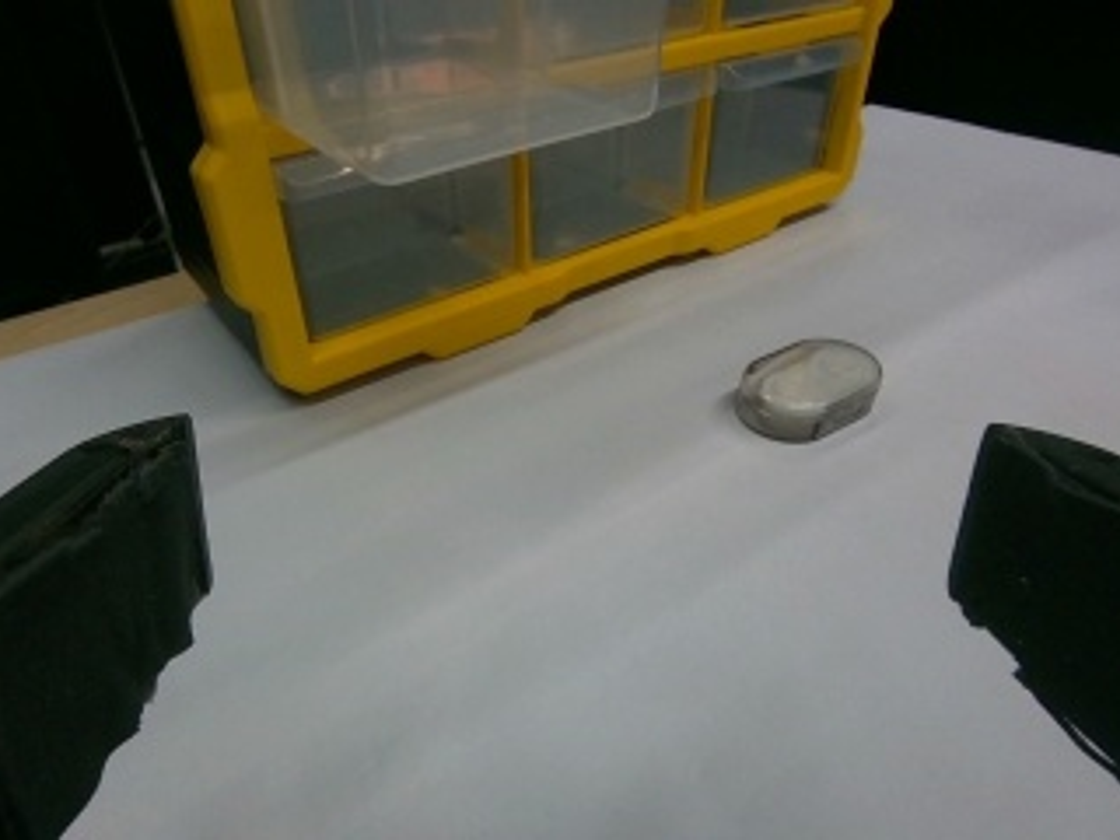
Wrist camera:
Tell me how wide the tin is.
I'd estimate 0.059 metres.
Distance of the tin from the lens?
Looks like 0.309 metres.
